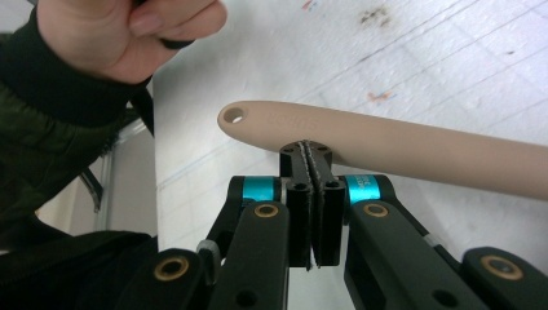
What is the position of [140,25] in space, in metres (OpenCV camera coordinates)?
(-0.069, -0.067, 0.144)

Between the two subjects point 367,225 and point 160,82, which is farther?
point 160,82

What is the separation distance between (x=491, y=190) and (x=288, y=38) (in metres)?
0.144

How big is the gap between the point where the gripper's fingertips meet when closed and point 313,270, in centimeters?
4.3

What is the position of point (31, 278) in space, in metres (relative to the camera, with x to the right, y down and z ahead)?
(-0.249, 0.128, 0.286)

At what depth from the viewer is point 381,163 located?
93mm

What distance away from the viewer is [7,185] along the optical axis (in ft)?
0.719

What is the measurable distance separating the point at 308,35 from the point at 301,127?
100 millimetres

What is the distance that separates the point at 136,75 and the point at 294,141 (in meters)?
0.131

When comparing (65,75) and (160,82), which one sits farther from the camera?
(160,82)

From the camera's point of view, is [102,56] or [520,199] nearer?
[520,199]

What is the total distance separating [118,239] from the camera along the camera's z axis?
0.362 m

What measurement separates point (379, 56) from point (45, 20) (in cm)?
17.2

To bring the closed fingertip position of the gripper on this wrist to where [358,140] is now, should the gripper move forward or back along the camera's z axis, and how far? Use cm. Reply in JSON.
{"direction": "back", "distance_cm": 1.9}

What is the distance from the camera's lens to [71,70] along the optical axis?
16.5 centimetres

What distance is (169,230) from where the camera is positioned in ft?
0.545

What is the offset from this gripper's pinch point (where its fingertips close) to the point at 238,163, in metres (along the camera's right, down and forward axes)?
(-0.030, -0.001, 0.050)

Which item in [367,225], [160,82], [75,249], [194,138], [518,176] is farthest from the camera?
[75,249]

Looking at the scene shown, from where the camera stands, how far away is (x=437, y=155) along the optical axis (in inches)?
3.92

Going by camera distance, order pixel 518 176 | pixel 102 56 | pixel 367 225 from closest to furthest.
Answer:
pixel 367 225
pixel 518 176
pixel 102 56

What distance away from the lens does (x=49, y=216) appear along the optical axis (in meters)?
1.453

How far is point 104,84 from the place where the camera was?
18.0 cm

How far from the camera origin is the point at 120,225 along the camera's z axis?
1127 mm

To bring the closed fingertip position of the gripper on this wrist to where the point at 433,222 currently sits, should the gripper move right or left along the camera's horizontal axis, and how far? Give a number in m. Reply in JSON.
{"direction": "right", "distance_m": 0.050}

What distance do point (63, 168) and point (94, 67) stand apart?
0.111 meters

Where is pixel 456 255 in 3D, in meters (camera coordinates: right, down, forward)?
(0.063, 0.035, 0.096)
